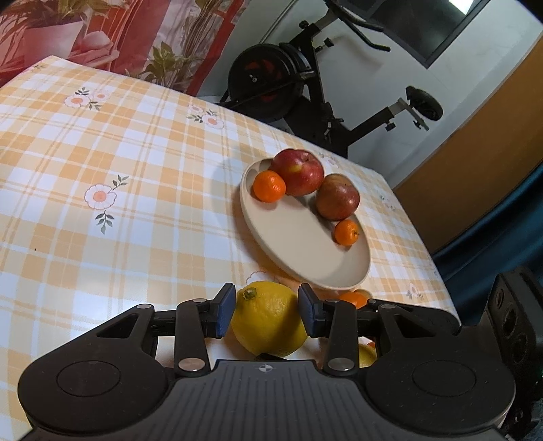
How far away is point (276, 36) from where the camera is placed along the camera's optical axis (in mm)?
1272

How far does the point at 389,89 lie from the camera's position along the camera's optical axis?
3.724ft

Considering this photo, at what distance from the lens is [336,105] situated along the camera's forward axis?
133.0 cm

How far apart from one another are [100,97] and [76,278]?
265mm

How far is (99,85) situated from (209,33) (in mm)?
596

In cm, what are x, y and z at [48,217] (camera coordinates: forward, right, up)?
(15.2, -17.9, 1.0)

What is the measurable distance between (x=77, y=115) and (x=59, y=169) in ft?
0.32

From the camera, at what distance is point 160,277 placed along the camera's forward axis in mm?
187

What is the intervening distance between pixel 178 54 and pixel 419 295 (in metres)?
0.92

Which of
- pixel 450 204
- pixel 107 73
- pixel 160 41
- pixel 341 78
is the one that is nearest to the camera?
pixel 107 73

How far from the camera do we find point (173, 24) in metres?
0.51

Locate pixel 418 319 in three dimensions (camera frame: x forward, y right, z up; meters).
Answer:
(0.080, 0.059, -0.034)

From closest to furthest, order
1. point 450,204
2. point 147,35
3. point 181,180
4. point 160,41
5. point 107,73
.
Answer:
1. point 181,180
2. point 107,73
3. point 147,35
4. point 160,41
5. point 450,204

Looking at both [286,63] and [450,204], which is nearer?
[450,204]

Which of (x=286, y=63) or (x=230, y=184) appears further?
(x=286, y=63)

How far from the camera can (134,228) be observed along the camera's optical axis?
0.20 metres

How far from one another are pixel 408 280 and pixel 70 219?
490 mm

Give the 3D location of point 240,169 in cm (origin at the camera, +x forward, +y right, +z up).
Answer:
(32.5, -3.3, 7.9)

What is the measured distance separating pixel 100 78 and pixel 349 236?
1.467 ft

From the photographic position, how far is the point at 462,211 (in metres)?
0.74

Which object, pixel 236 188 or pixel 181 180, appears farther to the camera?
pixel 236 188

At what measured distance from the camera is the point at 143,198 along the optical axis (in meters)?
0.22

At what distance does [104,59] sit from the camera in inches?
16.27
